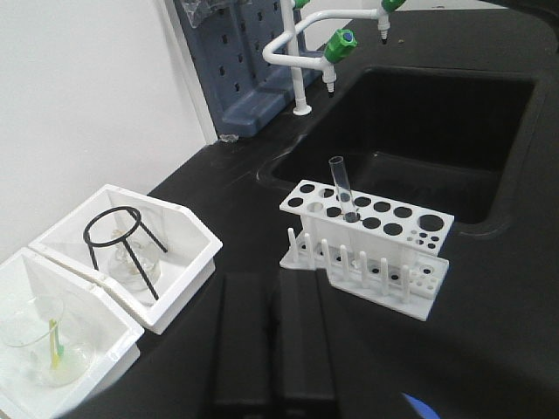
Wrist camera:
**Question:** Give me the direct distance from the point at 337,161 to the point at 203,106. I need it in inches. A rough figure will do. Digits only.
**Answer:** 20

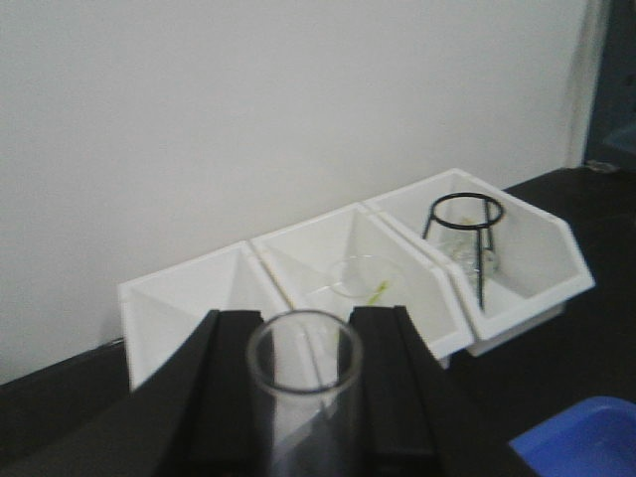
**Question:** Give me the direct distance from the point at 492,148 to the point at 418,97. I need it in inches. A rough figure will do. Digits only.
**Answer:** 7

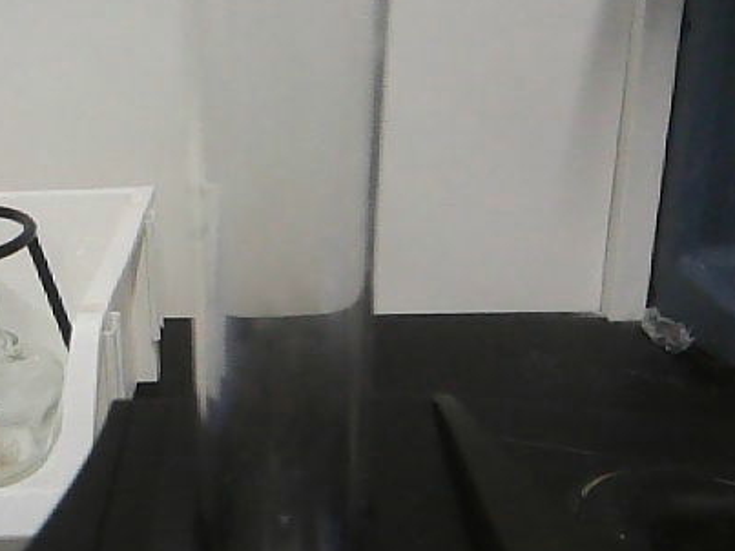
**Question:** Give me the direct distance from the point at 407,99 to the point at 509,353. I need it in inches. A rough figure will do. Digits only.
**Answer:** 7

